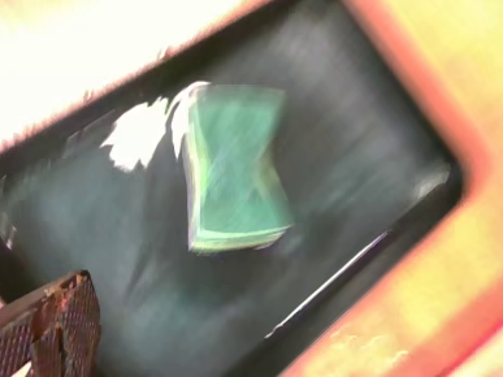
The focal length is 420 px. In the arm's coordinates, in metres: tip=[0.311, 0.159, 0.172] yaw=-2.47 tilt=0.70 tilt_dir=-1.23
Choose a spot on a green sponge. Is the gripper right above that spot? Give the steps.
Green sponge: at (238, 212)
Where the gripper would land: (233, 250)
Error right in the picture ~ 0.001 m
Error up in the picture ~ 0.024 m
Picture right, in the arm's axes = (cos(yaw), sin(yaw)) = (cos(-2.47), sin(-2.47)) = (-0.783, -0.622)
Picture up, in the arm's axes = (-sin(yaw), cos(yaw)) = (0.622, -0.783)
Move = error right * picture right + error up * picture up = 0.001 * (-0.783, -0.622) + 0.024 * (0.622, -0.783) = (0.014, -0.019) m
New position = tip + move = (0.311, 0.159) + (0.014, -0.019) = (0.325, 0.140) m
Length of the move = sqrt(0.014**2 + (-0.019)**2) = 0.024 m
Lined up (within 0.02 m)? 0.024 >= 0.02, so no
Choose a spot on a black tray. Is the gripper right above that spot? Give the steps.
Black tray: at (47, 215)
Where the gripper would land: (233, 250)
Error right in the picture ~ -0.109 m
Error up in the picture ~ 0.020 m
Picture right, in the arm's axes = (cos(yaw), sin(yaw)) = (cos(-2.47), sin(-2.47)) = (-0.783, -0.622)
Picture up, in the arm's axes = (-sin(yaw), cos(yaw)) = (0.622, -0.783)
Move = error right * picture right + error up * picture up = -0.109 * (-0.783, -0.622) + 0.020 * (0.622, -0.783) = (0.098, 0.052) m
New position = tip + move = (0.311, 0.159) + (0.098, 0.052) = (0.409, 0.211) m
Length of the move = sqrt(0.098**2 + 0.052**2) = 0.111 m
Lined up (within 0.02 m)? 0.111 >= 0.02, so no
